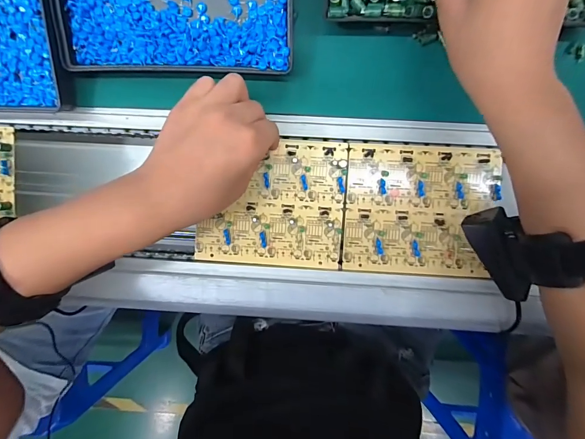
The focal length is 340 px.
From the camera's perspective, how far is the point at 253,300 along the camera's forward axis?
0.317 metres

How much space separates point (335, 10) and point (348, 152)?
11.6 cm

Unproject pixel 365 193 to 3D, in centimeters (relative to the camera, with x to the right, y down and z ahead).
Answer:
(6.9, -2.4, 32.0)

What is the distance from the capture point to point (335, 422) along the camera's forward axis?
1.212 ft

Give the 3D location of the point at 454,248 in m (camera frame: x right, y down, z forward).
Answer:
(0.151, 0.027, 0.324)

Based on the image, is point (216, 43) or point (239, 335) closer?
point (216, 43)

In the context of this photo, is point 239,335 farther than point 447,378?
No

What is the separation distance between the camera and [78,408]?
698 mm

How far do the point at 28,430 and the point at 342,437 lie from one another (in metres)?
0.519

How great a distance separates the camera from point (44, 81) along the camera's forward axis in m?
0.286

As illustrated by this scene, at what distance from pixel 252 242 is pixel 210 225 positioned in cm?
4.3

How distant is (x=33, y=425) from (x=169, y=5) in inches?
26.16

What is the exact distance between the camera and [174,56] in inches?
11.08

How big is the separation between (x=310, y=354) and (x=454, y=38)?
1.093ft

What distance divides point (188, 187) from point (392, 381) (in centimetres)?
34.0

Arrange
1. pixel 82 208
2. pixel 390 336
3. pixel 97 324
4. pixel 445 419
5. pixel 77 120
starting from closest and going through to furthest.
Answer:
pixel 82 208 → pixel 77 120 → pixel 390 336 → pixel 97 324 → pixel 445 419

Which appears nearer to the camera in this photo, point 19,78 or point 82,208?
point 82,208

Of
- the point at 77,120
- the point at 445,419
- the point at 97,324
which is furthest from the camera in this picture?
the point at 445,419

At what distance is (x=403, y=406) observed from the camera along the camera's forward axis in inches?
16.36

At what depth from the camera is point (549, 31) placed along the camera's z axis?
20.4 centimetres

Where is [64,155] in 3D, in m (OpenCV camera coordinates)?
(-0.285, -0.080, 0.411)

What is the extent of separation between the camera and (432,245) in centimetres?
32.4

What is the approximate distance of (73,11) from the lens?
27.1 cm
